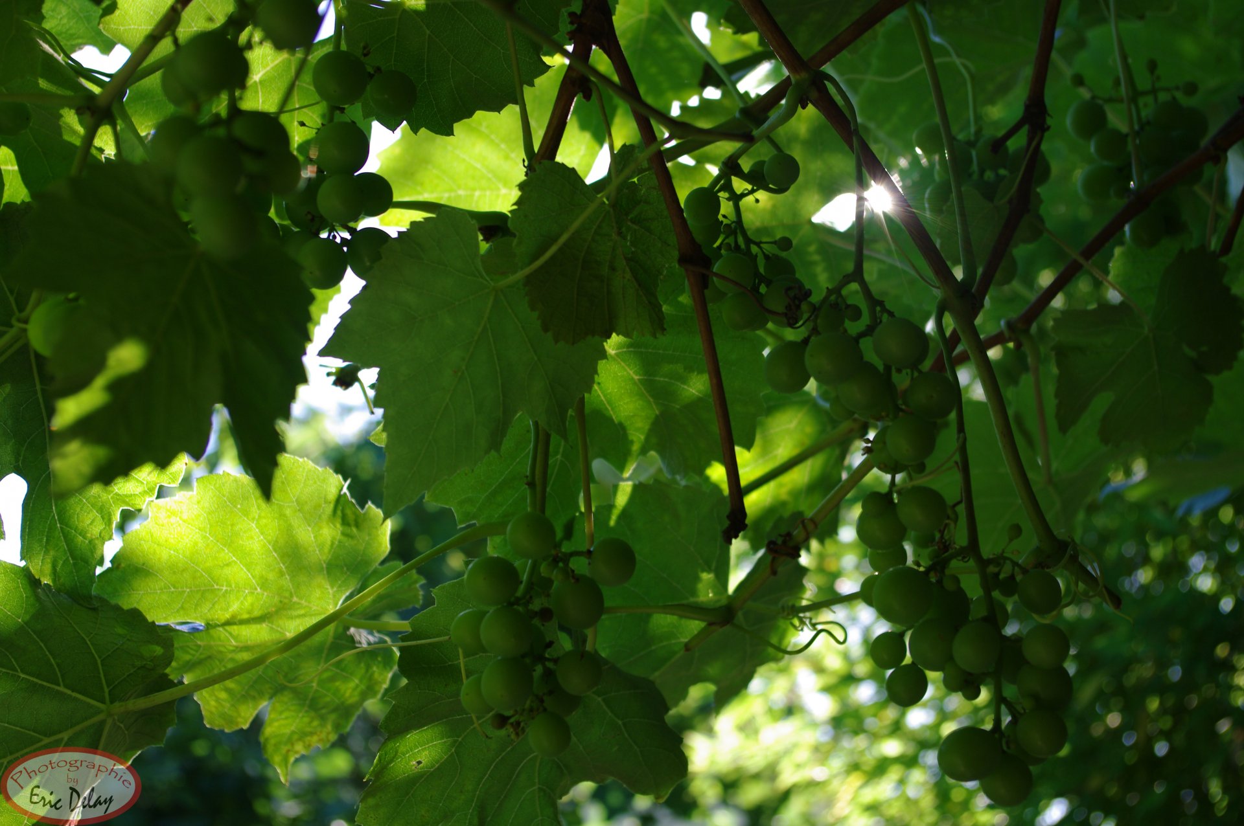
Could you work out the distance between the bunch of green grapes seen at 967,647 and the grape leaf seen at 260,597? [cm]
28.5 cm.

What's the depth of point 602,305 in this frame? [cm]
41.0 cm.

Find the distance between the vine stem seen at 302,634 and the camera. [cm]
47.0 cm.

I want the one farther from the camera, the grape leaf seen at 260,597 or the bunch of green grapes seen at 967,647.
The grape leaf.

